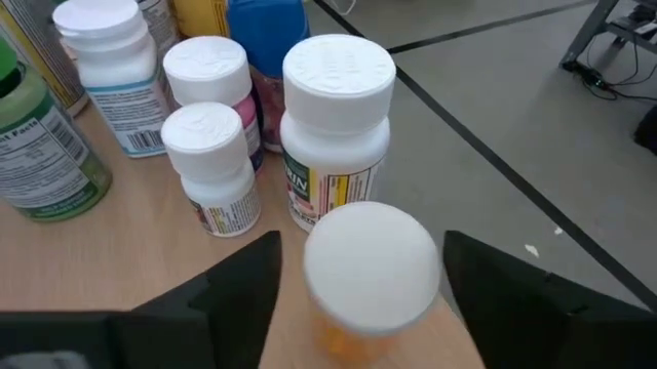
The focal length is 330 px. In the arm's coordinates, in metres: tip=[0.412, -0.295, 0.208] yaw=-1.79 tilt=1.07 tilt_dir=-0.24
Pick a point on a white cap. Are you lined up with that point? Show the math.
White cap: pixel (373, 265)
Going straight down, the gripper lands at: (361, 245)
Gap right in the picture ≈ 0.004 m
Gap up in the picture ≈ -0.007 m
Picture right, in the arm's axes = (cos(yaw), sin(yaw)) = (cos(-1.79), sin(-1.79)) = (-0.217, -0.976)
Picture up, in the arm's axes = (-sin(yaw), cos(yaw)) = (0.976, -0.217)
Move = gap right * picture right + gap up * picture up = 0.004 * (-0.217, -0.976) + (-0.007) * (0.976, -0.217) = (-0.008, -0.002) m
New position = tip + move = (0.412, -0.295) + (-0.008, -0.002) = (0.404, -0.297) m
Length of the move = sqrt((-0.008)^2 + (-0.002)^2) = 0.008 m
Lined up (within 0.02 m)? 0.008 < 0.02, so yes
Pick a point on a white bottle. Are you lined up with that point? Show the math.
White bottle: pixel (101, 25)
Going straight down, the gripper lands at: (361, 245)
Gap right in the picture ≈ -0.123 m
Gap up in the picture ≈ 0.105 m
Picture right, in the arm's axes = (cos(yaw), sin(yaw)) = (cos(-1.79), sin(-1.79)) = (-0.217, -0.976)
Picture up, in the arm's axes = (-sin(yaw), cos(yaw)) = (0.976, -0.217)
Move = gap right * picture right + gap up * picture up = -0.123 * (-0.217, -0.976) + 0.105 * (0.976, -0.217) = (0.129, 0.097) m
New position = tip + move = (0.412, -0.295) + (0.129, 0.097) = (0.541, -0.198) m
Length of the move = sqrt(0.129^2 + 0.097^2) = 0.161 m
Lined up (within 0.02 m)? 0.161 >= 0.02, so no
